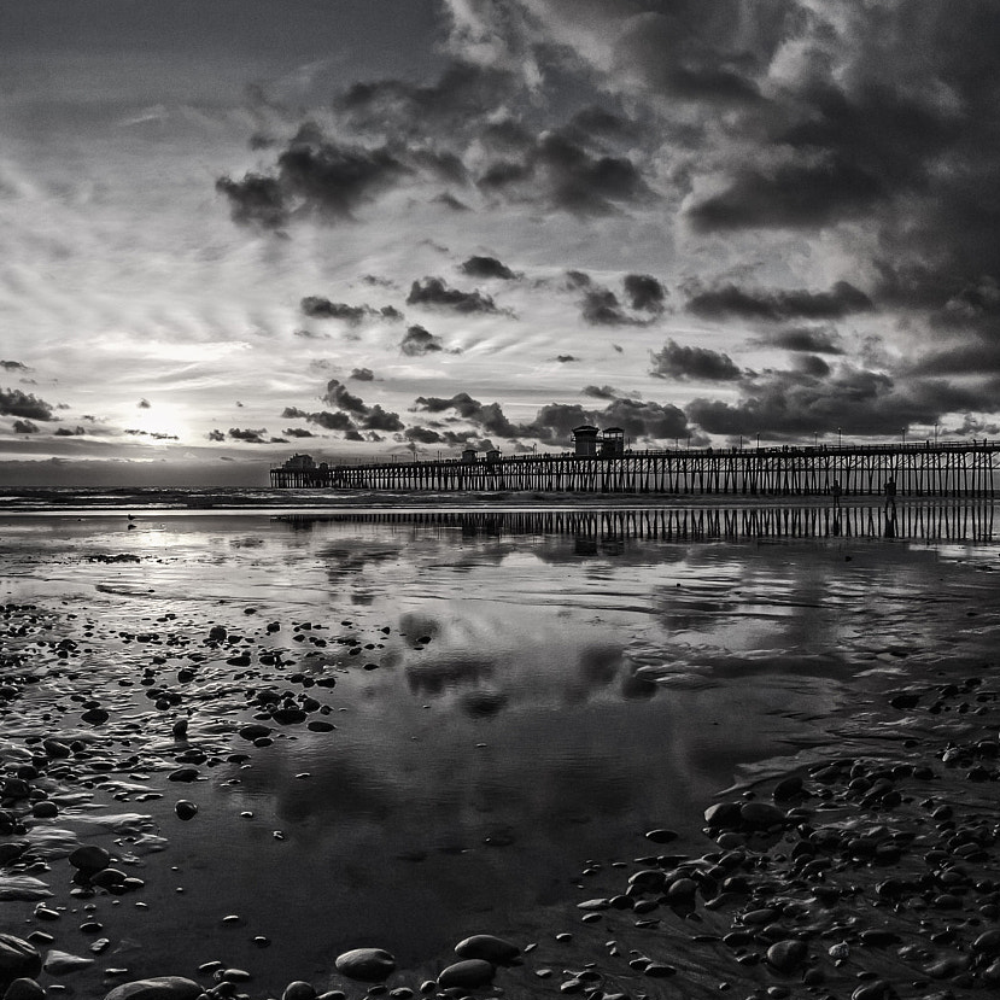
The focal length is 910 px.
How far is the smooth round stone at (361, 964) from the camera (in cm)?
469.1
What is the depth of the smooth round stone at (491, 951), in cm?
483.2
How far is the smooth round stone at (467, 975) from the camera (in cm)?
460.9
